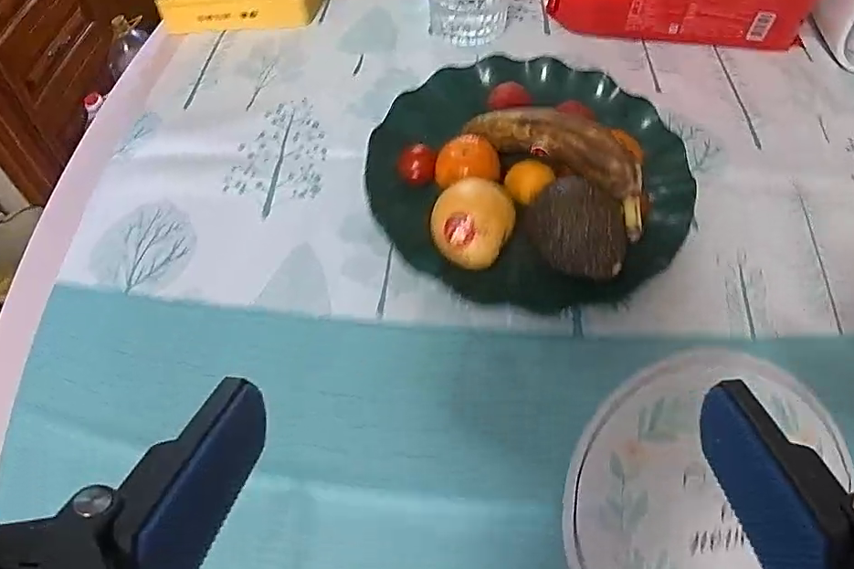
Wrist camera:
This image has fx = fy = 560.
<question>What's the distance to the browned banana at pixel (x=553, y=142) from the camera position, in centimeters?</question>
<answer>It's 37.4 cm away.</answer>
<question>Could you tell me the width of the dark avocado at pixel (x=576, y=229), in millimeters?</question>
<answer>Around 60 mm, I'd say.</answer>
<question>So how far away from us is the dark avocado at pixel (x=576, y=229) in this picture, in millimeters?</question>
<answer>Looks like 335 mm.</answer>
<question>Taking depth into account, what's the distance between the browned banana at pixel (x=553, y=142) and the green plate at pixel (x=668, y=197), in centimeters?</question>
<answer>9.8 cm or so.</answer>
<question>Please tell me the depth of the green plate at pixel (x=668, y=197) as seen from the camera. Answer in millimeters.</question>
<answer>Looks like 397 mm.</answer>
